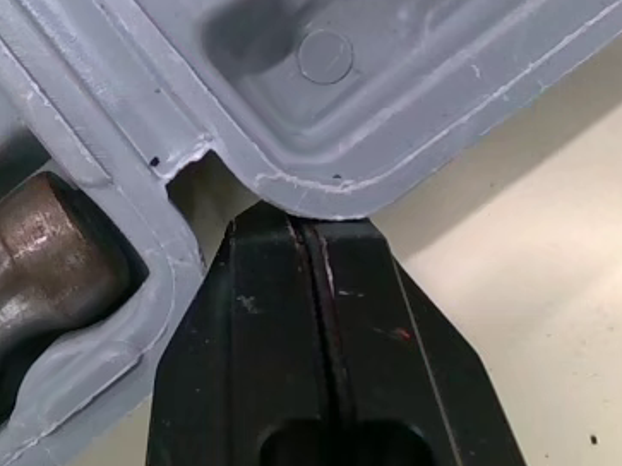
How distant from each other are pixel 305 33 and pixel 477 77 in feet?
0.078

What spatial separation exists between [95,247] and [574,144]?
0.216 ft

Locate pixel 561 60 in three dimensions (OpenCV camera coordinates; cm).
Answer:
(2.9, -2.0, 8.0)

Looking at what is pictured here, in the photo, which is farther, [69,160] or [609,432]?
[609,432]

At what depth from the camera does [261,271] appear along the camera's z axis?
77mm

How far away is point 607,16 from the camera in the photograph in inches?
3.14

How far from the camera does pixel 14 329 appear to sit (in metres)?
0.081

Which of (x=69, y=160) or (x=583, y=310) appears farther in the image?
(x=583, y=310)

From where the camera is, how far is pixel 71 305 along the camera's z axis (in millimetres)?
81

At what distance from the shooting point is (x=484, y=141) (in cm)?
9.4

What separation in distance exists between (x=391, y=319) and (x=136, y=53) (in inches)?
1.68

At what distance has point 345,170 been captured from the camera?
8.1 cm

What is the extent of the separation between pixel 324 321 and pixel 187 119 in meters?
0.029

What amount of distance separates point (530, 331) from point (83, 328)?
0.202ft

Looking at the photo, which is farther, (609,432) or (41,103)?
(609,432)

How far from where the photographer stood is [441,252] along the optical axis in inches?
3.75

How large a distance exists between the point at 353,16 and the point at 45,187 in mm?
47

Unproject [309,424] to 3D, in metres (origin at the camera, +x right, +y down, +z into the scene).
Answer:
(0.000, 0.016, 0.059)

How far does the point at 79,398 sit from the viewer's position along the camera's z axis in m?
0.080

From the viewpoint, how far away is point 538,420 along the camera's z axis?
0.335ft

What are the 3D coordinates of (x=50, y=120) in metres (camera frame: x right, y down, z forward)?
(-0.032, -0.013, 0.077)
